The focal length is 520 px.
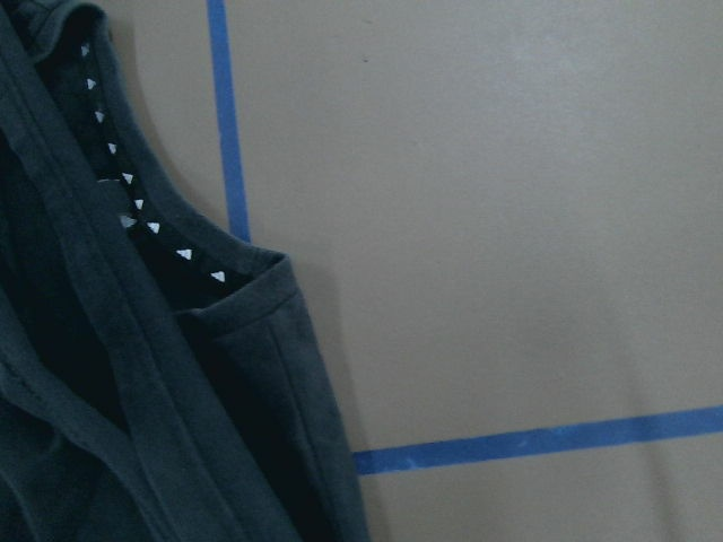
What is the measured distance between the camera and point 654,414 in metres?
0.207

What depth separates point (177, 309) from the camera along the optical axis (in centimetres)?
24.1

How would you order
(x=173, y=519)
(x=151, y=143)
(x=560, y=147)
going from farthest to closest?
(x=151, y=143), (x=560, y=147), (x=173, y=519)

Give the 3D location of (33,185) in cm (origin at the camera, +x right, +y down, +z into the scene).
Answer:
(-16.8, -4.3, 26.5)

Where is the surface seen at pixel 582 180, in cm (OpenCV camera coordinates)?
(9.6, -3.9, 23.0)

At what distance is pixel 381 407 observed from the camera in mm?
224

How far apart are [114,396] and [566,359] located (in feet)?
0.642

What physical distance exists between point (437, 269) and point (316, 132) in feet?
0.293

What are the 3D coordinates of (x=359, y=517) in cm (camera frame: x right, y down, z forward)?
(-0.1, 9.9, 20.9)

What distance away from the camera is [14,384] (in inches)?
9.14

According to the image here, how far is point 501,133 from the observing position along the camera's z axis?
239mm

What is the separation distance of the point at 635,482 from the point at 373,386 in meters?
0.109

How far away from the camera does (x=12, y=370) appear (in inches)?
9.14

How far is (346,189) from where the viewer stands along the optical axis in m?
0.246

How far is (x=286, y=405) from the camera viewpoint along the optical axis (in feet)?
0.715

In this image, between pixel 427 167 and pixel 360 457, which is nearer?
pixel 360 457

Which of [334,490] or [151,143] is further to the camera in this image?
[151,143]

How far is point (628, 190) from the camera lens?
0.226 metres

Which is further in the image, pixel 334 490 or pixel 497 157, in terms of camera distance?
pixel 497 157

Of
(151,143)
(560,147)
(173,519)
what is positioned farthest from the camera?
(151,143)

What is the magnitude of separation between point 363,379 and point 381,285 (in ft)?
0.139

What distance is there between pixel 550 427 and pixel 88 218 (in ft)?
0.748

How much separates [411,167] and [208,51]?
0.126m
